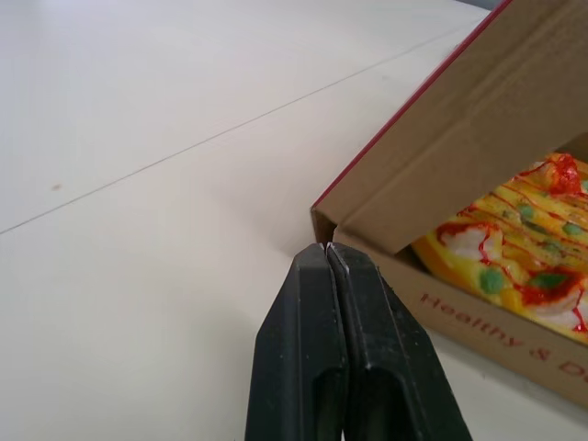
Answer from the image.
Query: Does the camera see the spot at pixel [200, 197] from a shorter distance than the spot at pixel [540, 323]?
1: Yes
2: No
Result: 2
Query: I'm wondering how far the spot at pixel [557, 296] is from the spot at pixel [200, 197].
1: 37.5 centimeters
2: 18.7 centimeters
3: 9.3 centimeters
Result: 2
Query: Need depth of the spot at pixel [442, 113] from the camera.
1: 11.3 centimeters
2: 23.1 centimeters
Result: 1
